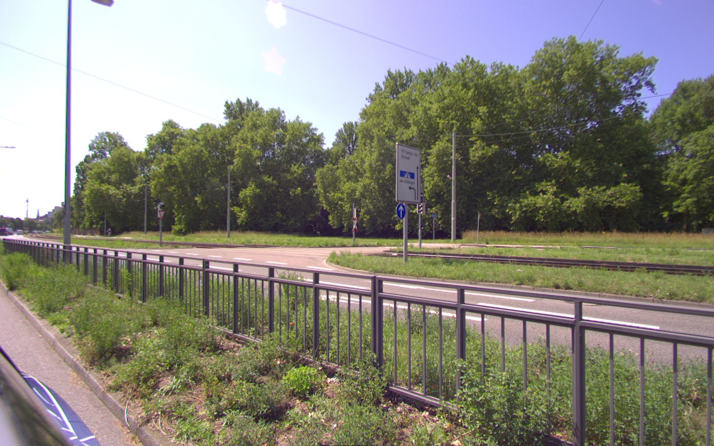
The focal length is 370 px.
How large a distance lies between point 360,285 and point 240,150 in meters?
58.6

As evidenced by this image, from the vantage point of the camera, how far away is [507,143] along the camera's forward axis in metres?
47.2

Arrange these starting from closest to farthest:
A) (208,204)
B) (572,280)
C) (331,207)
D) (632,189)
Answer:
1. (572,280)
2. (632,189)
3. (331,207)
4. (208,204)

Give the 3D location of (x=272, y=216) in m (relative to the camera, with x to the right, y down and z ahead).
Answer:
(-13.74, -0.88, 64.61)

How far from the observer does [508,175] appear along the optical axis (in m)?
41.2

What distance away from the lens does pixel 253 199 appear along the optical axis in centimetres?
6115

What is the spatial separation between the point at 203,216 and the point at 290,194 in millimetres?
18219

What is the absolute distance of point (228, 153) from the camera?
7113 centimetres

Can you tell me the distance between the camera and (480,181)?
4407 cm

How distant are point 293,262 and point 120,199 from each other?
76.6m

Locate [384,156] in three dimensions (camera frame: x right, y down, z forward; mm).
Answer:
(4358, -8269, 48436)

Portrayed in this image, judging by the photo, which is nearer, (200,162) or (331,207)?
(331,207)

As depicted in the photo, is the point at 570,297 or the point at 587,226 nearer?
the point at 570,297

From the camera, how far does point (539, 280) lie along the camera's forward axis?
32.7 ft

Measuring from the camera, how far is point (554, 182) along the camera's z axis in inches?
1521

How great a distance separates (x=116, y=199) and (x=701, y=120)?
101602 millimetres

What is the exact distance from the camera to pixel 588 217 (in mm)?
37230

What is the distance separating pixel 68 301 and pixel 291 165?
213ft

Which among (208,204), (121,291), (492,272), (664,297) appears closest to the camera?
(121,291)

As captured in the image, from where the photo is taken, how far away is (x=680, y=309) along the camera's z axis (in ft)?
25.1

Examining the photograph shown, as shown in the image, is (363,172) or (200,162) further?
(200,162)

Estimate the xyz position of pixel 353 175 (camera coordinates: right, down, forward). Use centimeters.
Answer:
(37, -679, 5627)

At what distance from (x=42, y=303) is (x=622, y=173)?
46.5 meters
